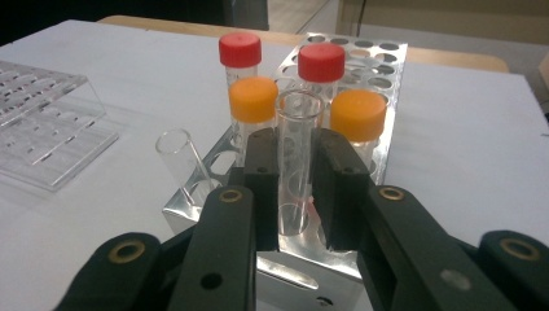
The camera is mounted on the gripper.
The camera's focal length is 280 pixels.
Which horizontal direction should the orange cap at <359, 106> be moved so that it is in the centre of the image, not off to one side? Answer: Left
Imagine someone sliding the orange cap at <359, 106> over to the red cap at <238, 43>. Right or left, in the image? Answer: Left
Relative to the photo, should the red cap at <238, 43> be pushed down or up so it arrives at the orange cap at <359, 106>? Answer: Down
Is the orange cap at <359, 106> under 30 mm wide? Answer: Yes
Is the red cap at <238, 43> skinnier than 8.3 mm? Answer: No
